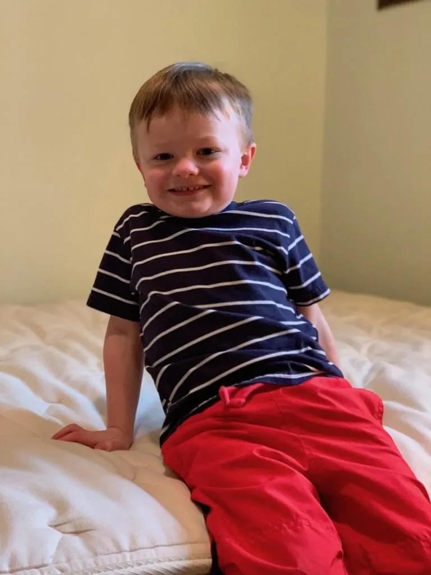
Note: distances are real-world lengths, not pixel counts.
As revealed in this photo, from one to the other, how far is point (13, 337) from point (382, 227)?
108 centimetres

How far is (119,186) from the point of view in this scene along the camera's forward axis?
1634mm

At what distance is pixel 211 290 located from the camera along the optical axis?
74cm

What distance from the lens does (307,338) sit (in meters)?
0.75

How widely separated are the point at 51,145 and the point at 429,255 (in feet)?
3.40

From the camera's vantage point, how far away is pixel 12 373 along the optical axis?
0.99 m

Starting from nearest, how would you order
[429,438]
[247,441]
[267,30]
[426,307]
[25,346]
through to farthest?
[247,441]
[429,438]
[25,346]
[426,307]
[267,30]

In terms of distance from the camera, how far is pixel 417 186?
1.62 m

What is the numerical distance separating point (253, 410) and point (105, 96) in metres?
1.16

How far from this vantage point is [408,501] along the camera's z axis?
58cm

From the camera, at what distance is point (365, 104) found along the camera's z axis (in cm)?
175

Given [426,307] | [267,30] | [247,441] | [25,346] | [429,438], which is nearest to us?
[247,441]

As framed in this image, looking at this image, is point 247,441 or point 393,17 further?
point 393,17

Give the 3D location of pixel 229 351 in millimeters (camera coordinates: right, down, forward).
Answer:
(16, 76, 703)

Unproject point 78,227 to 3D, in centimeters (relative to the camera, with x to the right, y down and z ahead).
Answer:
(-37, -16, 160)

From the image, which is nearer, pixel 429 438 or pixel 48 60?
pixel 429 438

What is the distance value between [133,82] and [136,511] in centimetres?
130

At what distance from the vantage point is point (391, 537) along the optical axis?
561mm

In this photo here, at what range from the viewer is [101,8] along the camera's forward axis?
153 cm

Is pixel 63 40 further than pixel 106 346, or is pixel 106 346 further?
pixel 63 40

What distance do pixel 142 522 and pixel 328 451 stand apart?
0.67 ft

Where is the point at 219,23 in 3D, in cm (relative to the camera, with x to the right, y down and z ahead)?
(1, -76, 171)

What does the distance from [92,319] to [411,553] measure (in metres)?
0.94
